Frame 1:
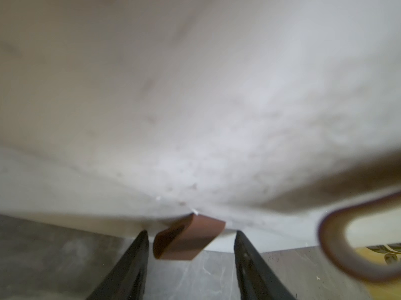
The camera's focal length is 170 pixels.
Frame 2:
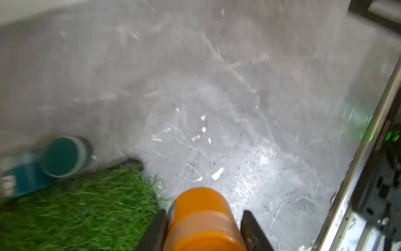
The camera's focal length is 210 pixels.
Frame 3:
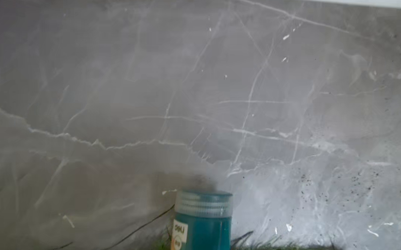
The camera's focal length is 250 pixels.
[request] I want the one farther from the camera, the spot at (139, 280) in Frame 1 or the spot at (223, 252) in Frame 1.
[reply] spot at (223, 252) in Frame 1
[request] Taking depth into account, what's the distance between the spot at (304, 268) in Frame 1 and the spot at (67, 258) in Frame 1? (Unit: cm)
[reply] 27.6
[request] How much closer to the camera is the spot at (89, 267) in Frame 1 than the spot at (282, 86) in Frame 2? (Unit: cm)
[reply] 18.4
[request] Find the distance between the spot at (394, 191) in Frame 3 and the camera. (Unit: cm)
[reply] 17.8
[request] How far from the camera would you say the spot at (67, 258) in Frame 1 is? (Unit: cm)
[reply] 8.2
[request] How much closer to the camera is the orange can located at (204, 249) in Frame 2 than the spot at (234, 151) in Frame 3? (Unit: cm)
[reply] 9.9
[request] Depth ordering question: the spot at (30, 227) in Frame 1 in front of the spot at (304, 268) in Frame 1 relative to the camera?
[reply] Yes.
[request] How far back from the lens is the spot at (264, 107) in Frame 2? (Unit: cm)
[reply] 26.4
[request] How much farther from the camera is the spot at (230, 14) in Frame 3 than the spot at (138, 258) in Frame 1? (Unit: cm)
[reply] 10.9
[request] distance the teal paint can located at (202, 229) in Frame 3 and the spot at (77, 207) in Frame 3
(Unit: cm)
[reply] 7.9
